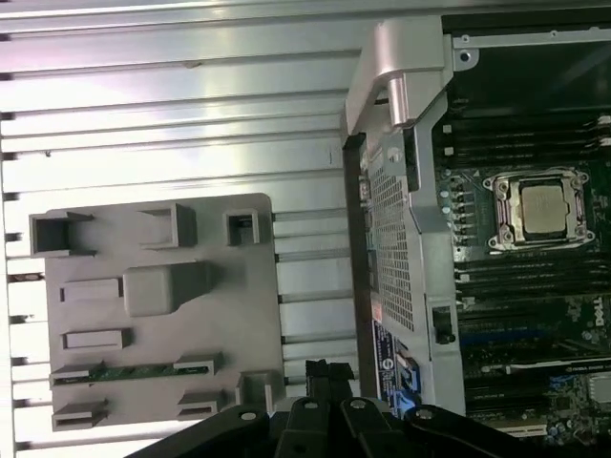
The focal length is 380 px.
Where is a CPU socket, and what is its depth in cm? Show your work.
Location: (539, 204)
Edges: (496, 213), (583, 206)
Size in the image = √((583 - 496)² + (213 - 206)²) = 87 px
Physical size ≈ 8.4 cm
Depth = focal length × physical size / size in the image = 380 × 8.4 / 87 = 36.7 cm
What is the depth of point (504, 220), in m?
0.350
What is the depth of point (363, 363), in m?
0.348
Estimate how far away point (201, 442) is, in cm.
9.8
